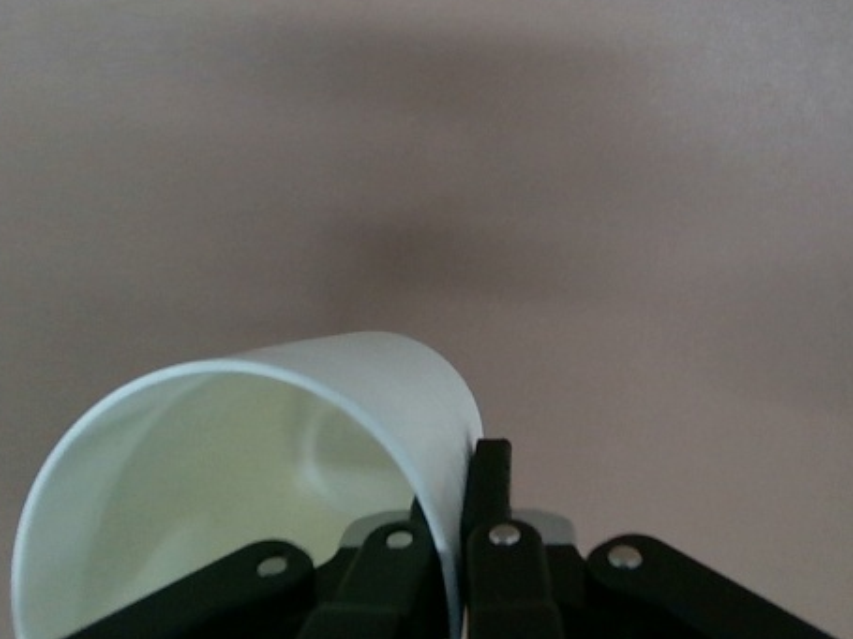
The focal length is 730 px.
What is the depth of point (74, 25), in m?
0.344
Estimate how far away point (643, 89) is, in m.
0.318
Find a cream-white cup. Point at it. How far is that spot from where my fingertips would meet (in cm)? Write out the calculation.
Where the fingertips would meet: pixel (468, 478), depth: about 16.4 cm
Cream-white cup: pixel (289, 441), depth: about 19.3 cm
Forward = object depth - fingertip depth = 19.3 - 16.4 = 2.9 cm
Right of the fingertips: about -5.0 cm
Down from the fingertips: about 0.1 cm
Straight-line distance = sqrt(forward^2 + right^2 + down^2) = sqrt(2.9^2 + (-5.0)^2 + 0.1^2) = 5.8 cm
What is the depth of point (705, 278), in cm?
33.1
